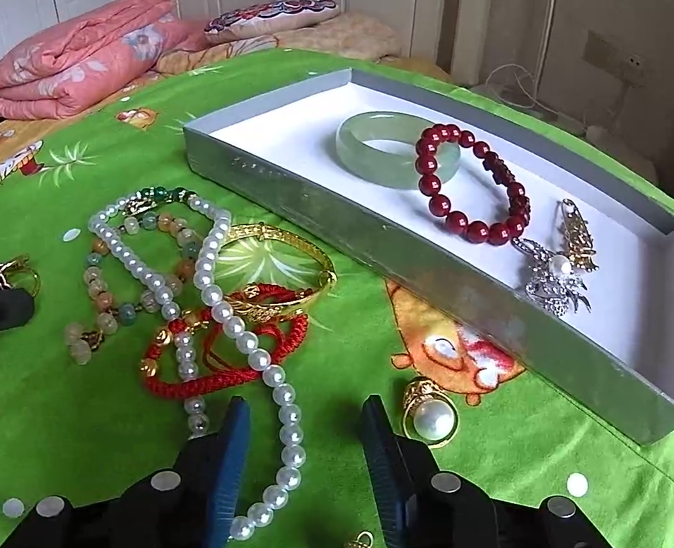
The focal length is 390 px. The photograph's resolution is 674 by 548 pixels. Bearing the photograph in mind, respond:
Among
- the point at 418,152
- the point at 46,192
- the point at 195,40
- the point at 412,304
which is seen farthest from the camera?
the point at 195,40

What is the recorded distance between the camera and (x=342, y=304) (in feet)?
0.529

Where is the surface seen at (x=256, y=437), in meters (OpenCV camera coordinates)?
(-0.027, 0.054, 0.119)

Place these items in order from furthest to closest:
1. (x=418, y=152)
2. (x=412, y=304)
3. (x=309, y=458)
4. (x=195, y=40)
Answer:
(x=195, y=40), (x=418, y=152), (x=412, y=304), (x=309, y=458)

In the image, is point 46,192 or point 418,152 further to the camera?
point 46,192

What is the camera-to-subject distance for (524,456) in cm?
11.6

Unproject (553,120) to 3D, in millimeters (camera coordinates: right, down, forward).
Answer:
(509, -369, 758)

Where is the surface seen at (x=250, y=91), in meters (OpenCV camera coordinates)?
(-0.080, -0.179, 0.341)

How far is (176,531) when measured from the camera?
0.191ft

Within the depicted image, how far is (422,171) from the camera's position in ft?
0.640

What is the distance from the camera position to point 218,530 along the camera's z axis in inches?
2.52

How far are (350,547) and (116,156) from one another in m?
0.292

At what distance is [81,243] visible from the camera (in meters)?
0.186

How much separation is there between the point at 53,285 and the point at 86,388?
73 millimetres

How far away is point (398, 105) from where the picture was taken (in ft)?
0.962

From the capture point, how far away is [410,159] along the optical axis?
8.13 inches

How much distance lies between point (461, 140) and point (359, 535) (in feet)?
0.704

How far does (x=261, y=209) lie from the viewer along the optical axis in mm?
205

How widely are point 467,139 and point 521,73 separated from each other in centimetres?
82.1

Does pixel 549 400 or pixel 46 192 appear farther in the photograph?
pixel 46 192

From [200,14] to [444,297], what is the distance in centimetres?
178.4

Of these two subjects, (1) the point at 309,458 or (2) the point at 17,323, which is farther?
(2) the point at 17,323

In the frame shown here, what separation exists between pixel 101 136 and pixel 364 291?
0.918ft
